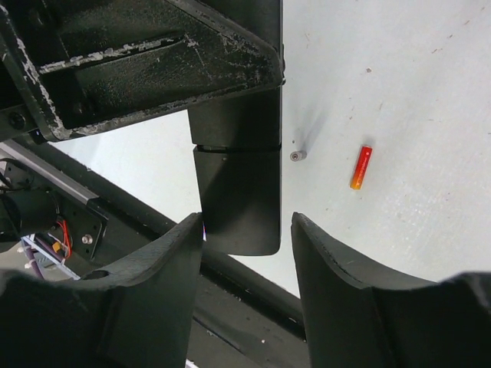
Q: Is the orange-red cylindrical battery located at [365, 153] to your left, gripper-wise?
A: No.
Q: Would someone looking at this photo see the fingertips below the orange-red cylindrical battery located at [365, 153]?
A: Yes.
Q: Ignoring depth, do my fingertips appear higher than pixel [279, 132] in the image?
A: No.
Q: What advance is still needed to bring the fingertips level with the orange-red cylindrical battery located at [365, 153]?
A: Approx. 12.8 cm.
